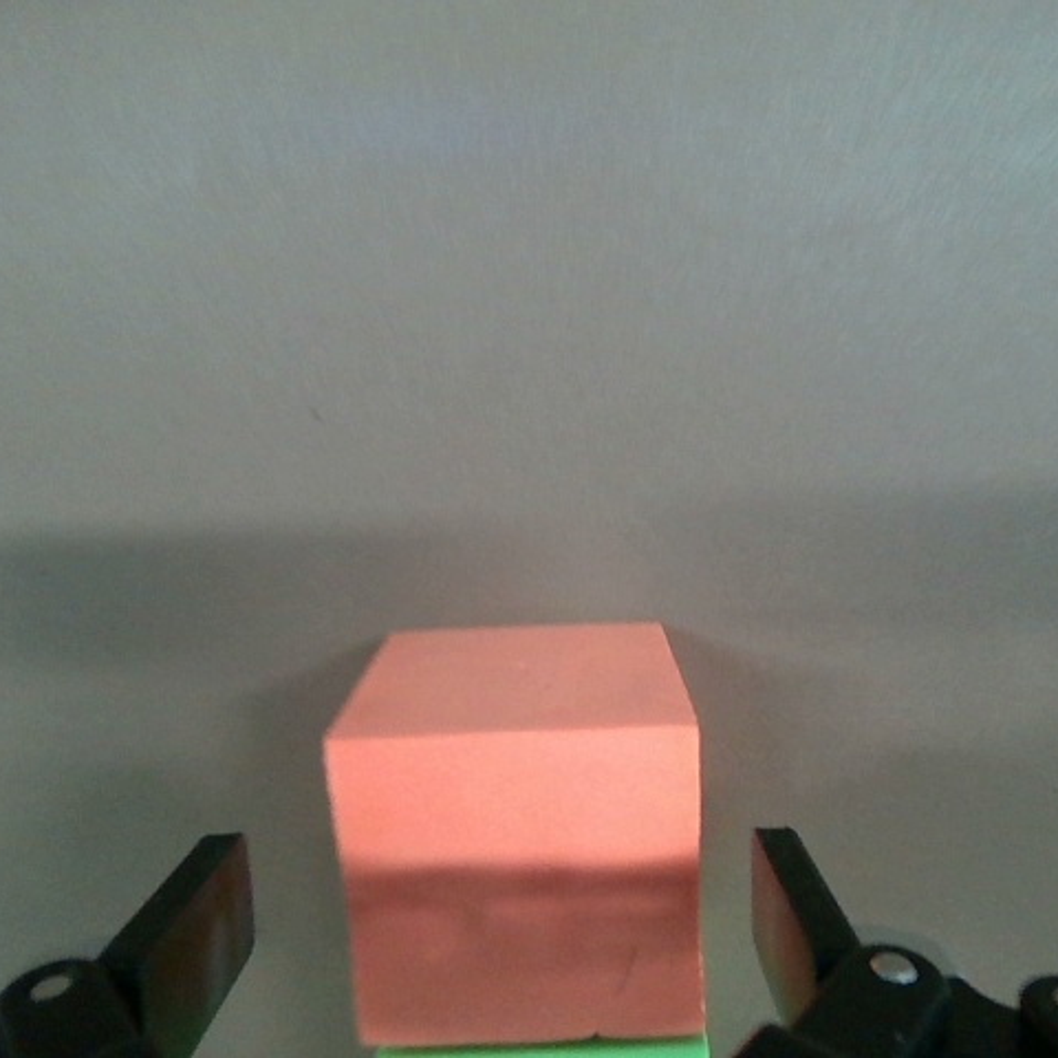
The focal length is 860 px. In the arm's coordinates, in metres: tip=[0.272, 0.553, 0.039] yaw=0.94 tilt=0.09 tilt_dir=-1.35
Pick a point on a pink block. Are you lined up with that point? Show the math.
Pink block: at (514, 765)
Going straight down, the gripper lands at: (504, 843)
Gap right in the image ~ 0.005 m
Gap up in the image ~ 0.026 m
Image right, in the arm's axes = (cos(yaw), sin(yaw)) = (cos(0.94), sin(0.94)) = (0.590, 0.808)
Image up, in the arm's axes = (-sin(yaw), cos(yaw)) = (-0.808, 0.590)
Move = gap right * image right + gap up * image up = 0.005 * (0.590, 0.808) + 0.026 * (-0.808, 0.590) = (-0.018, 0.019) m
Target = tip + move = (0.272, 0.553) + (-0.018, 0.019) = (0.254, 0.572) m
Distance to move = sqrt((-0.018)**2 + 0.019**2) = 0.026 m
Lined up (within 0.02 m)? 0.026 >= 0.02, so no
